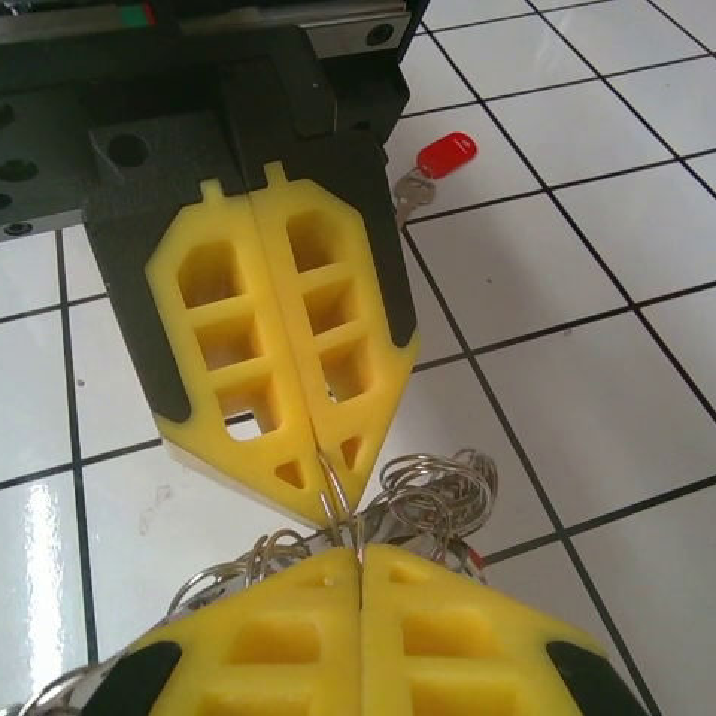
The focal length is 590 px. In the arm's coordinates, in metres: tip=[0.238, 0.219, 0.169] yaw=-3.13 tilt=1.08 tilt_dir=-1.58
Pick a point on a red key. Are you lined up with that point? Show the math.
Red key: pixel (454, 149)
Spot straight below the gripper: (345, 694)
Offset right in the image ~ 0.073 m
Offset up in the image ~ 0.314 m
Image right, in the arm's axes = (cos(yaw), sin(yaw)) = (cos(-3.13), sin(-3.13)) = (-1.000, -0.012)
Image up, in the arm's axes = (-sin(yaw), cos(yaw)) = (0.012, -1.000)
Move = offset right * image right + offset up * image up = 0.073 * (-1.000, -0.012) + 0.314 * (0.012, -1.000) = (-0.069, -0.315) m
New position = tip + move = (0.238, 0.219) + (-0.069, -0.315) = (0.169, -0.096) m
Distance to move = sqrt((-0.069)**2 + (-0.315)**2) = 0.322 m
Lined up (within 0.02 m)? 0.322 >= 0.02, so no
